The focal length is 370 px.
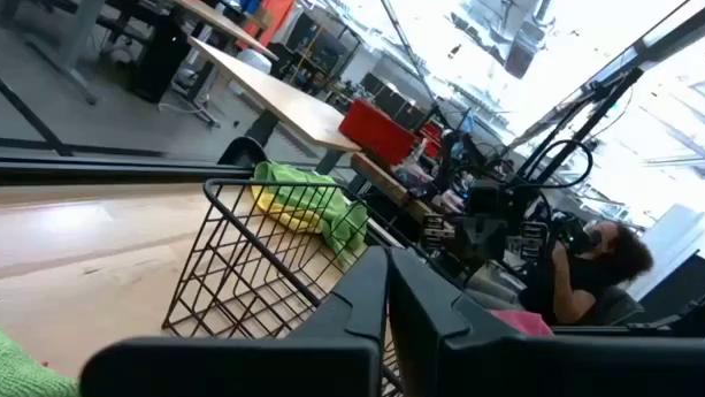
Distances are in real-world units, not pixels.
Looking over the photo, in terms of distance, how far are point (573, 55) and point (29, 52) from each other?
4812 millimetres

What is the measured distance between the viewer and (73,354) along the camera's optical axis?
0.23 m

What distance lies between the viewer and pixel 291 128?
59.55 inches

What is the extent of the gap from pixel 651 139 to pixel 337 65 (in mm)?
3681

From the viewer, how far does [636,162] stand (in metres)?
4.16

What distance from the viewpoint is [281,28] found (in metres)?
4.81

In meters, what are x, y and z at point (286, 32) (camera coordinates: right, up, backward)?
(-0.844, 2.137, -4.810)

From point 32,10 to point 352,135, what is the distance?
2.83 metres

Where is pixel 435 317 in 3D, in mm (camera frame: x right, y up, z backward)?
(15, -21, -66)

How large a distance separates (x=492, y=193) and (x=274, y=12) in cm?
499.1

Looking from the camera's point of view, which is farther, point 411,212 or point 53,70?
point 53,70

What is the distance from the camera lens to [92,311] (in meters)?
0.27

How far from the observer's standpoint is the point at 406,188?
1.91 meters

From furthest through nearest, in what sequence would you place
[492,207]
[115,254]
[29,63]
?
[29,63], [492,207], [115,254]

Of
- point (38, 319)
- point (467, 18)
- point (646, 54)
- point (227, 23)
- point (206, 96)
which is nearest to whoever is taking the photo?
point (38, 319)

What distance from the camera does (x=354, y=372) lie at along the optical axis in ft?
0.12

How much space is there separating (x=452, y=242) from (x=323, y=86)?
4.57 metres

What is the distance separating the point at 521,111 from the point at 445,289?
5206 mm

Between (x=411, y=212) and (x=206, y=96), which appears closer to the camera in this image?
(x=411, y=212)

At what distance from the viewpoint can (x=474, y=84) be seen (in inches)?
183.22

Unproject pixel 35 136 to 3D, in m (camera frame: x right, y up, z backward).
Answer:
(-1.544, 0.302, -1.809)

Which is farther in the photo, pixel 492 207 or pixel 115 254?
pixel 492 207

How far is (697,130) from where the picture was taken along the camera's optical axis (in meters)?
3.58
